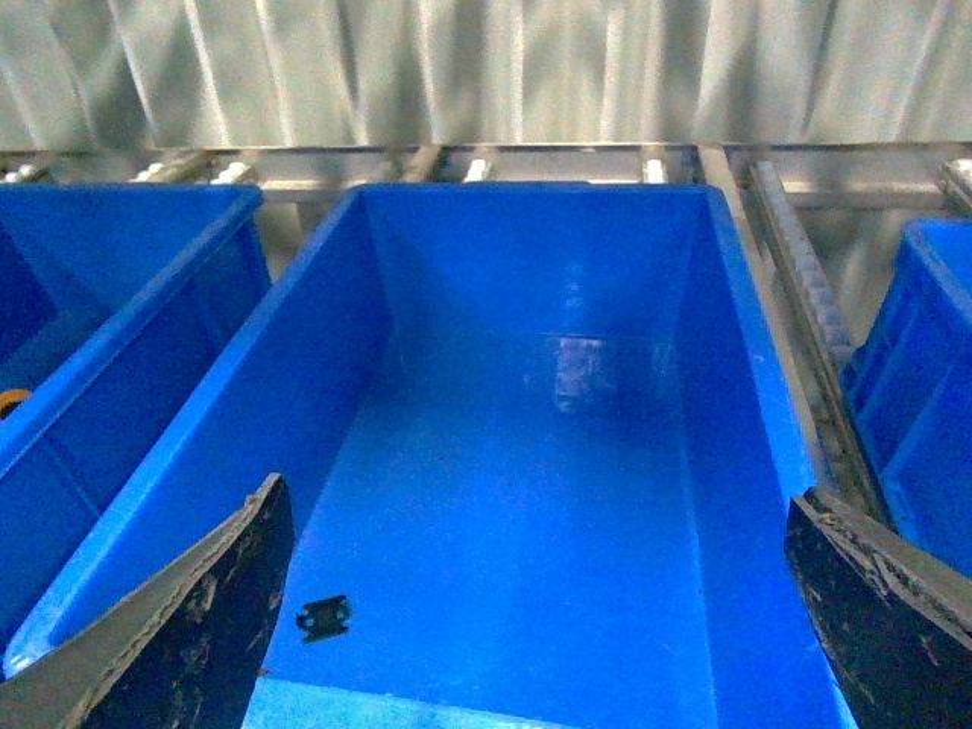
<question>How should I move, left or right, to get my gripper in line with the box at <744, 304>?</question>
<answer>right</answer>
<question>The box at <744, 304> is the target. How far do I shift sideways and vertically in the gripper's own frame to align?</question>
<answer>right: 0.184 m, down: 0.113 m</answer>
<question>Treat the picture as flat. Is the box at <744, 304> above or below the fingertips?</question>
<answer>above</answer>
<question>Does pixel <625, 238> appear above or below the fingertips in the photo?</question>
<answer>above</answer>
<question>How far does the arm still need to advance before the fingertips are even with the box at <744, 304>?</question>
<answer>0.341 m</answer>
